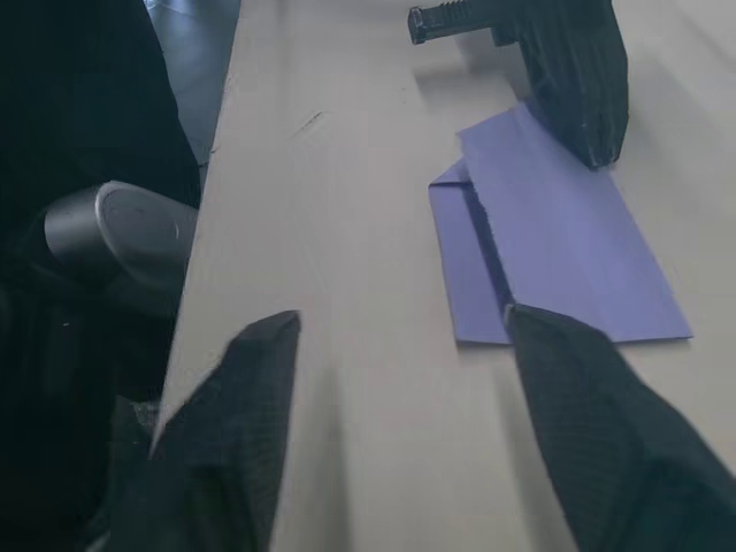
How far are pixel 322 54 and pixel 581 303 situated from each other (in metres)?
0.17

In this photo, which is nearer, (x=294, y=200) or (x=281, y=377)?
(x=281, y=377)

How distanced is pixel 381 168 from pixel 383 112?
33 millimetres

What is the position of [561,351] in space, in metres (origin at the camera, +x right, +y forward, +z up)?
(0.032, 0.075, -0.013)

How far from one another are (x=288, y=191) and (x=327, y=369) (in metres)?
0.07

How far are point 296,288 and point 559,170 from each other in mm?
113

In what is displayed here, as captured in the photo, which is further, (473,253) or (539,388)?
(473,253)

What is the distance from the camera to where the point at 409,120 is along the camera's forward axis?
0.20 m

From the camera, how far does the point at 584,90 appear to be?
0.17 meters

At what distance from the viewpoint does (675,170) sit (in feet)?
0.60

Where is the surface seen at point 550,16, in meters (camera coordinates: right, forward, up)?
(0.071, 0.173, 0.100)

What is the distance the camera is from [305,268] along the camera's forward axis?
0.524 ft

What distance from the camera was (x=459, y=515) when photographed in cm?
12.1

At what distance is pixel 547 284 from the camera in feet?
0.50

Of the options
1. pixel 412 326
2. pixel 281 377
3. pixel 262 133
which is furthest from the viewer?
pixel 262 133

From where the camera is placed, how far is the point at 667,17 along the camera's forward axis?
23.7cm

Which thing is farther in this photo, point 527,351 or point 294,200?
point 294,200

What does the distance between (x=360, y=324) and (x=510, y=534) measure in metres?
0.07

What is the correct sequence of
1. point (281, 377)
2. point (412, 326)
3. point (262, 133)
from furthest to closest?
point (262, 133), point (412, 326), point (281, 377)

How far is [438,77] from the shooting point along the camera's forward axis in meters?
0.21

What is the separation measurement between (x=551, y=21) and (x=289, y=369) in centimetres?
16.8

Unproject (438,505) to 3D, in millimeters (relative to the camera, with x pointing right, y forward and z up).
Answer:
(19, 122, -63)

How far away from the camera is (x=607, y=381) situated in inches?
2.56
